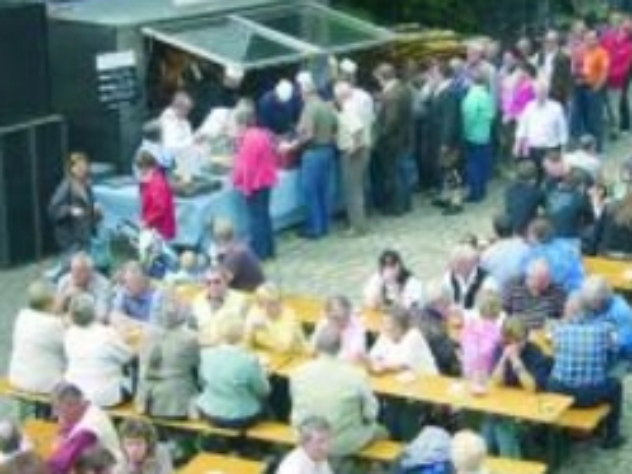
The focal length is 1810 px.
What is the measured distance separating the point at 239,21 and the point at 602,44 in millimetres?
4348

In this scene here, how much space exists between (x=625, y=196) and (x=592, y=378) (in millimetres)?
4023

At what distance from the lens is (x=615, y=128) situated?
75.1 feet

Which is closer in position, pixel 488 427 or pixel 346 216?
pixel 488 427

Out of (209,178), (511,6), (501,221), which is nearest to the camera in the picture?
(501,221)

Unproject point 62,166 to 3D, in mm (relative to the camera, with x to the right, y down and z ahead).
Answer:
(-2470, -693, 17621)

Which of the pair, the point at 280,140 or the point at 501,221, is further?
the point at 280,140

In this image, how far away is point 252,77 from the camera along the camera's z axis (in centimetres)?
2102

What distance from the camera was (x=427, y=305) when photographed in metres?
13.3

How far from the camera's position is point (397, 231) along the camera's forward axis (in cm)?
1850

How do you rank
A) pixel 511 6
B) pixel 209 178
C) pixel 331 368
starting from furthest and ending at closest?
pixel 511 6
pixel 209 178
pixel 331 368

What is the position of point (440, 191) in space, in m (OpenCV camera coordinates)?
(1.35, -0.50, 19.59)

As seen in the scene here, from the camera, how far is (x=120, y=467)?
404 inches

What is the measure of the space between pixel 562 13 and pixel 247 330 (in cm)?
2023

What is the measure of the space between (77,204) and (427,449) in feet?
21.0

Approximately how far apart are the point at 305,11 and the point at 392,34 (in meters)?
1.13

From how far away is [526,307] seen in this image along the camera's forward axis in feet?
43.4

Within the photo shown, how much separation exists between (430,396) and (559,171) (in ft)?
15.9

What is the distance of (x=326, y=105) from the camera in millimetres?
17886

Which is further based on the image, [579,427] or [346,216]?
[346,216]

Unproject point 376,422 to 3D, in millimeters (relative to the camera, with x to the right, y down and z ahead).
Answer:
(398, 1209, 11843)

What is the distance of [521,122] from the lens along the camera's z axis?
1909 centimetres

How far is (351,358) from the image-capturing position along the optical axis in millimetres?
12391
